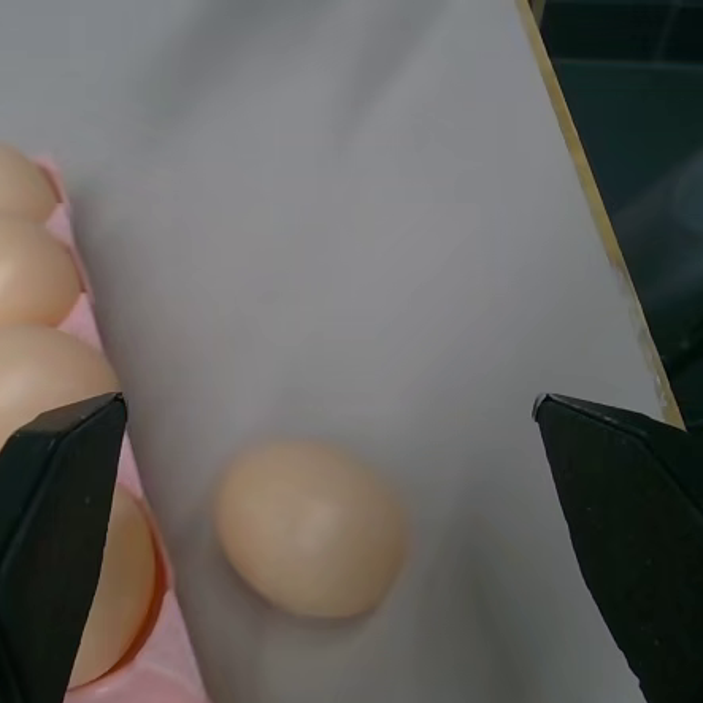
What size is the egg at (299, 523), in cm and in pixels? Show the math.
Real size ≈ 4.3 cm
Edge pixels: (224, 478), (394, 580)
Apparent size = √((394 - 224)² + (580 - 478)²) = 198 px
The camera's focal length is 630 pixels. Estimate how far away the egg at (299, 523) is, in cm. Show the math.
Distance = focal length × real size / apparent size = 630 × 4.3 / 198 = 13.7 cm
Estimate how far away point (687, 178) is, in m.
0.38
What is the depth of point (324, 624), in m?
0.14
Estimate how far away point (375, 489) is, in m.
0.14
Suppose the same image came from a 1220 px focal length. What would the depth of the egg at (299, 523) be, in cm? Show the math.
Distance = focal length × real size / apparent size = 1220 × 4.3 / 198 = 26.5 cm
